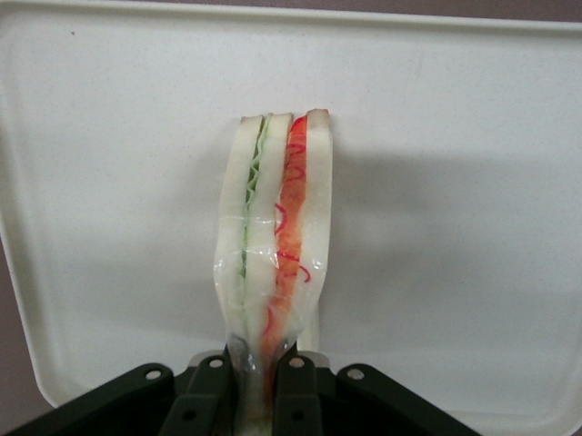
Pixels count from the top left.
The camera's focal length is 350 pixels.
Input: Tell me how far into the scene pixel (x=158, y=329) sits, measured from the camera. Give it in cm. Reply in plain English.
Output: 23.8 cm, roughly.
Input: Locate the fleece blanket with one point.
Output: There isn't a fleece blanket in this view.
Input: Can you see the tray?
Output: Yep
